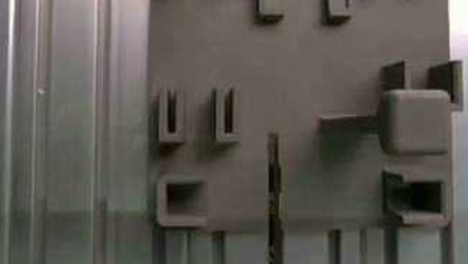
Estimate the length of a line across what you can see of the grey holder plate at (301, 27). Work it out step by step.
True span ≈ 20.2 cm
Opposite edges: (149, 71), (460, 71)
Span in pixels = 460 - 149 = 311 px
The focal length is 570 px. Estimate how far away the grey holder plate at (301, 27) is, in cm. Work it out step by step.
Distance = focal length * true span / span in pixels = 570 * 20.2 / 311 = 37.0 cm
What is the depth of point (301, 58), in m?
0.388
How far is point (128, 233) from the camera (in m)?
0.380
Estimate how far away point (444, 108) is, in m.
0.252
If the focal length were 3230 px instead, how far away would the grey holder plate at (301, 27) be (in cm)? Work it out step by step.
Distance = focal length * true span / span in pixels = 3230 * 20.2 / 311 = 209.8 cm
